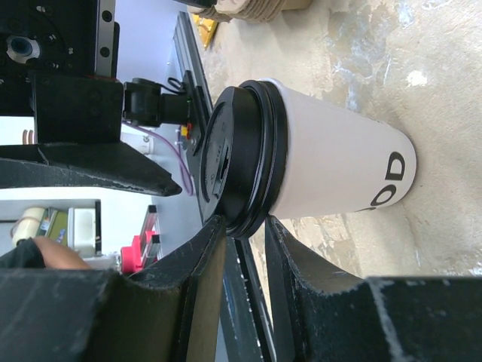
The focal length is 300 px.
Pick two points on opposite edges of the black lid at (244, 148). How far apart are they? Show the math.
True size: about 8.4 cm
Edge pixels: (233, 237), (253, 80)
Apparent size = sqrt((253 - 233)^2 + (237 - 80)^2) = 158 px
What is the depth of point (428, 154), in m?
0.193
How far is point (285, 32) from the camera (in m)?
0.340
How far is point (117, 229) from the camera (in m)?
2.429
